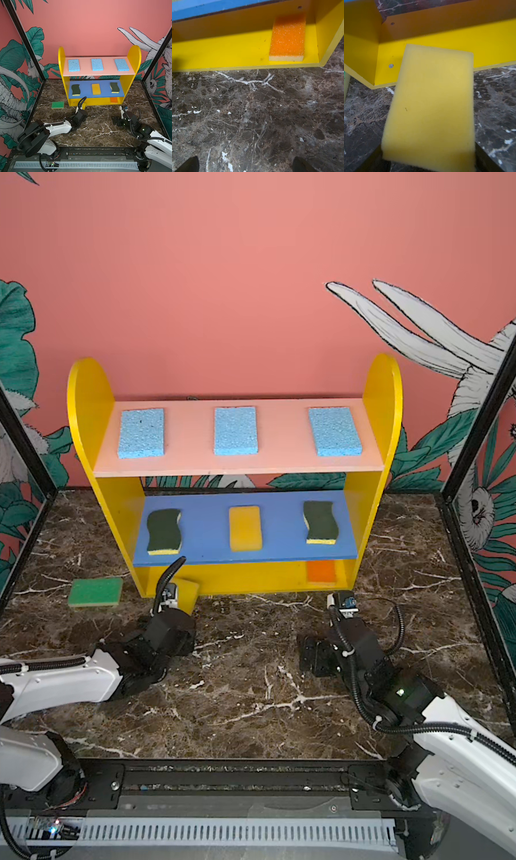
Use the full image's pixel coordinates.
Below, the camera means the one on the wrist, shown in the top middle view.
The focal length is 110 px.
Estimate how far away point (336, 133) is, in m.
0.18
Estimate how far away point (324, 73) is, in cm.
22.3
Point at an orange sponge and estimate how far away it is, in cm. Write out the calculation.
Location: (287, 37)
Edges: (271, 35), (304, 36)
Size in the image = sqrt((304 - 271)^2 + (36 - 35)^2) = 33 px
True size ≈ 6.8 cm
Distance from the camera = focal length * true size / size in the image = 110 * 6.8 / 33 = 22.7 cm
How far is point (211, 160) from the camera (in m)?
0.22
